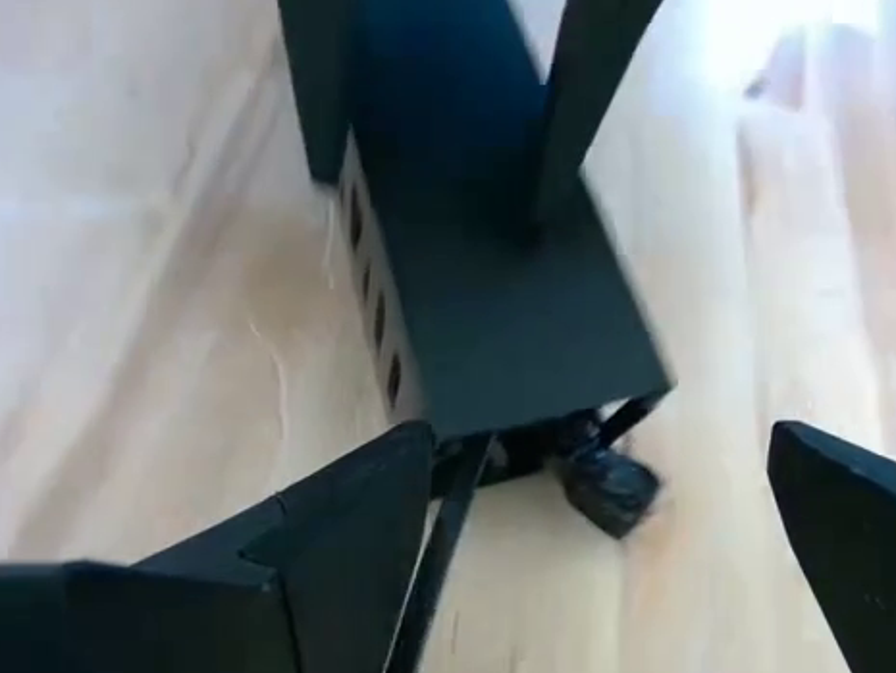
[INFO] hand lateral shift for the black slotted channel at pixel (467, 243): left 2.4 centimeters
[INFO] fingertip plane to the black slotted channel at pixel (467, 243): 4.2 centimeters
